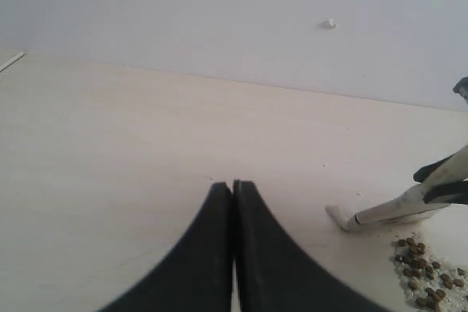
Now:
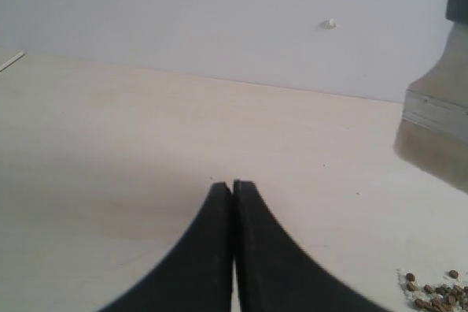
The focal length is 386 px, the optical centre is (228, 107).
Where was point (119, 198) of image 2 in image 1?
[119, 198]
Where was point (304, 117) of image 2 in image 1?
[304, 117]
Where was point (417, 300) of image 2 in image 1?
[418, 299]
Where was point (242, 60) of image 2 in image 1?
[242, 60]
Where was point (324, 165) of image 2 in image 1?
[324, 164]
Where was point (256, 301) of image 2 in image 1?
on the gripper
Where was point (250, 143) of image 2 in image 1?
[250, 143]
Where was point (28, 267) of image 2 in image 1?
[28, 267]
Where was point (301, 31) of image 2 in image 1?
[301, 32]
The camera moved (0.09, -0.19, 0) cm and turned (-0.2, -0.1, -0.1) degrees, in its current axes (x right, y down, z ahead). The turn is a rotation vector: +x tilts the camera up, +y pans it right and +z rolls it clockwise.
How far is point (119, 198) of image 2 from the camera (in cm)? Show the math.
In image 1: (119, 198)
Lens distortion: small
Without the rotation = (119, 198) rotated by (0.2, 0.1, 0.1) degrees = (120, 196)
Shift in y = 196 - 198 = -2 px, too small to triangulate
Depth by eye ≈ 40.6 cm
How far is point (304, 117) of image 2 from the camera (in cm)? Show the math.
In image 1: (304, 117)
Lens distortion: small
Without the rotation = (304, 117) rotated by (0.2, 0.1, 0.1) degrees = (305, 116)
Shift in x = 305 - 304 = 1 px, too small to triangulate
Depth by eye ≈ 62.0 cm
